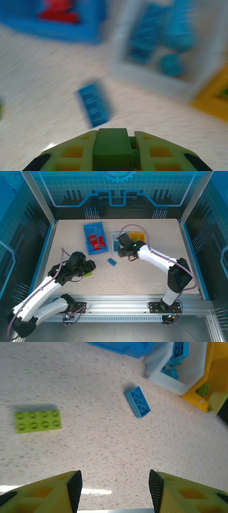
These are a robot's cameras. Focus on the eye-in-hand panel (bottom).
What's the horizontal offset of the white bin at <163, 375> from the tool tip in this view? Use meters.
Right 0.105 meters
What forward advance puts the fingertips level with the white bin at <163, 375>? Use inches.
10.2 inches
